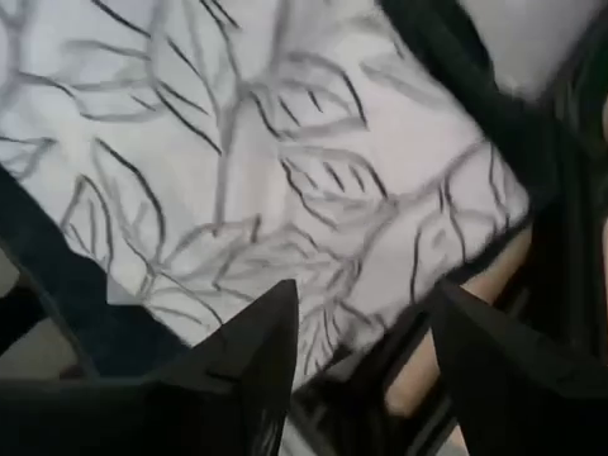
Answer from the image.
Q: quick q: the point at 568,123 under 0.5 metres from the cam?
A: Yes.
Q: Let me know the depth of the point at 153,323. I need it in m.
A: Approximately 0.236 metres.
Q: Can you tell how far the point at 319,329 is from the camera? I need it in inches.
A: Approximately 8.9 inches.
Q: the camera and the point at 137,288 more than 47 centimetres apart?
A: No.
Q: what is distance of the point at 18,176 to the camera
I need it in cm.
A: Approximately 22.7 centimetres.
